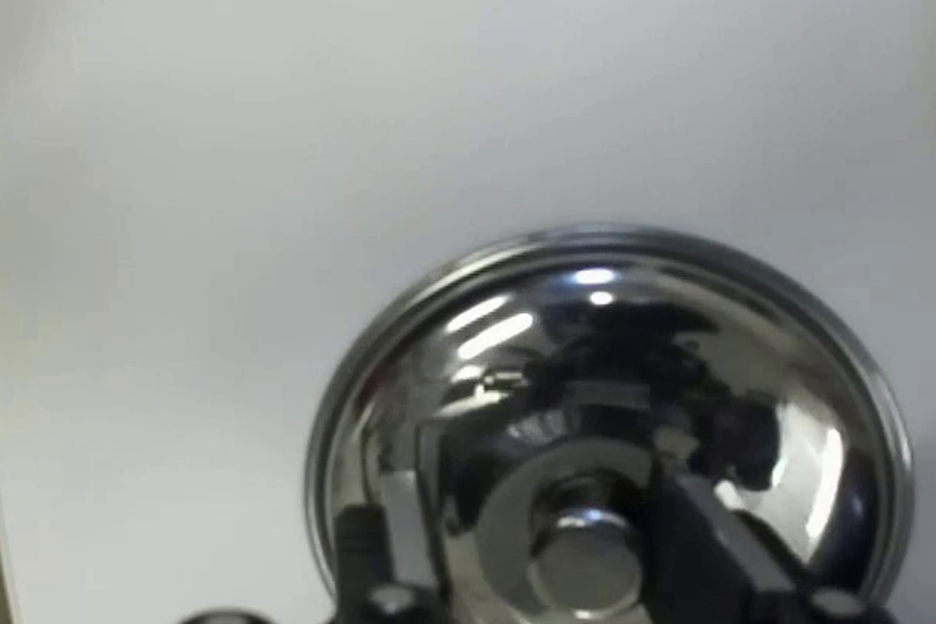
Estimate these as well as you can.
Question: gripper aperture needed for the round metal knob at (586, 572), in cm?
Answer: 1.6 centimetres

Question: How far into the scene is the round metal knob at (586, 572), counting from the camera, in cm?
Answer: 17.4 centimetres

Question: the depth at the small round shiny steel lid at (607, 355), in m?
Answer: 0.174 metres

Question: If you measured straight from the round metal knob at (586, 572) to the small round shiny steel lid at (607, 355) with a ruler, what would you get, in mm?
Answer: 34 millimetres

